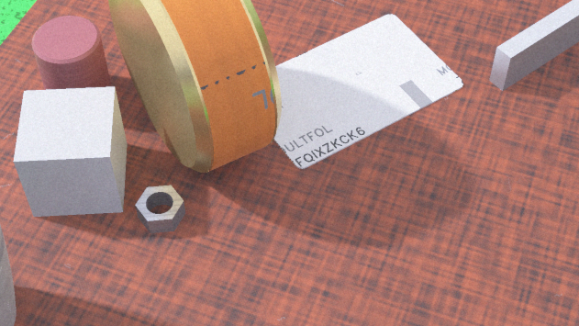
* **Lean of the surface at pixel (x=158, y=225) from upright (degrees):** 0°
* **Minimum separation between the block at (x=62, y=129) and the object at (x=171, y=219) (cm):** 0.7 centimeters
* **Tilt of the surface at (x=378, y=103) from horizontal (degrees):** 0°
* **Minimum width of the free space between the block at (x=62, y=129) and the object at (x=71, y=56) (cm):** 1.5 centimeters
